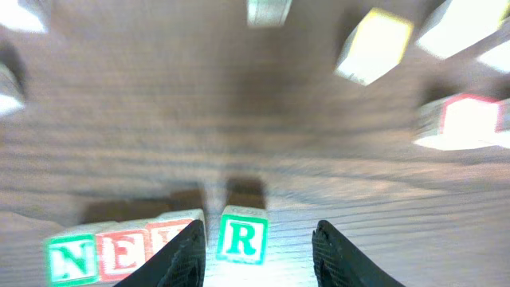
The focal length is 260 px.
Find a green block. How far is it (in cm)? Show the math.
Position in the image: (245, 222)
Opposite edges: (220, 232), (267, 238)
Size in the image = √((267 - 220)² + (238 - 232)²) = 47 px
Actual size ≈ 2.9 cm
Distance = focal length × actual size / size in the image = 260 × 2.9 / 47 = 16.0 cm
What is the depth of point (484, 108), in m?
0.169
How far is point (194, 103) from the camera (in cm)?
19.4
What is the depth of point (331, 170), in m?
0.195
